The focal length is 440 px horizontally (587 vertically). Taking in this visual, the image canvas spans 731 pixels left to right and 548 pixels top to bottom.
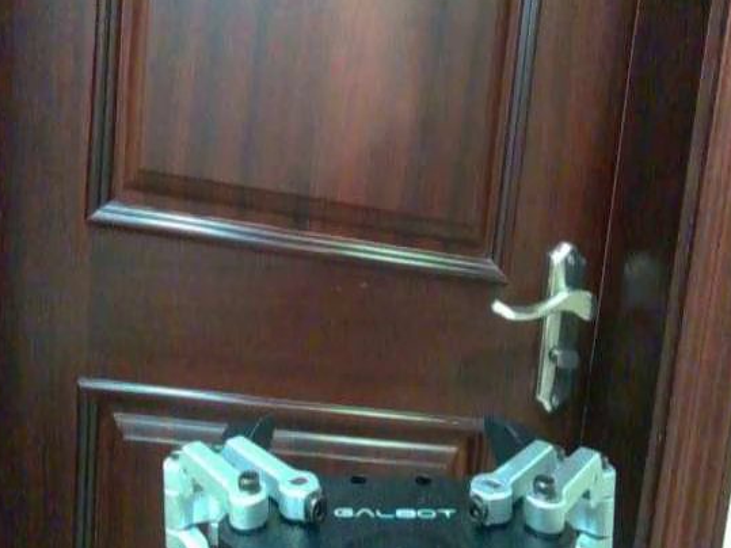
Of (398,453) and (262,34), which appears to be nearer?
(262,34)

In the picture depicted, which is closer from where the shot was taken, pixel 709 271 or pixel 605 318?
pixel 709 271

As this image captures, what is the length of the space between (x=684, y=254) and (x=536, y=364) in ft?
0.567

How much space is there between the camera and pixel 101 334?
0.475 m

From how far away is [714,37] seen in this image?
1.394 ft

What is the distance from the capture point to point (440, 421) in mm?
527

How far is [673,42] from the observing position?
459 mm

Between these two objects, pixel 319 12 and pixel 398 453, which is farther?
pixel 398 453

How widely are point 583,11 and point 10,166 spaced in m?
0.627

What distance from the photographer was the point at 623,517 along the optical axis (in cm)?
46.7

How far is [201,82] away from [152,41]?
0.057 m

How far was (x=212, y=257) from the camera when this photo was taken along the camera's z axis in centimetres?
48.1

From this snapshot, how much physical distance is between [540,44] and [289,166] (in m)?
0.298

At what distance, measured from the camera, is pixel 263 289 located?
1.606 feet

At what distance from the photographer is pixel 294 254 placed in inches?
19.32

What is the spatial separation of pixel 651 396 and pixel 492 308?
16.8 cm

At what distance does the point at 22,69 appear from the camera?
44.5 centimetres

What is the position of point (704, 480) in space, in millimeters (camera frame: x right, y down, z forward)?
(325, 149, 430)

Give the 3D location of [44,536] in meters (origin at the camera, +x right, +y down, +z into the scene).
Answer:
(-0.359, 0.219, 0.486)

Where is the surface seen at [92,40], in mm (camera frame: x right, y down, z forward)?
(-280, -180, 452)

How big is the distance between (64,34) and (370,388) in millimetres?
426
